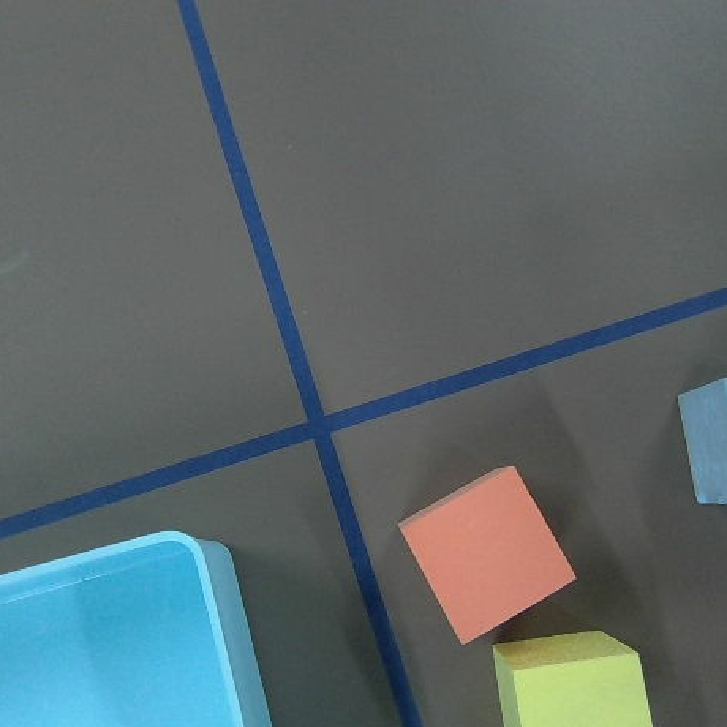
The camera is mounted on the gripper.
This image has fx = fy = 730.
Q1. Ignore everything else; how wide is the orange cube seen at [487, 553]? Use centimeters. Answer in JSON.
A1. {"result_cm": 6.2}

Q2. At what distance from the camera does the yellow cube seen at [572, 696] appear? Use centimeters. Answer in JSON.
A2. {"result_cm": 33.2}

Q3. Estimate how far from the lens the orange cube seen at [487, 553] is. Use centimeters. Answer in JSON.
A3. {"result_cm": 34.4}

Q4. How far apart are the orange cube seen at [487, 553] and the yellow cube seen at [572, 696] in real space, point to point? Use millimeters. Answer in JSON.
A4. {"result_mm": 73}

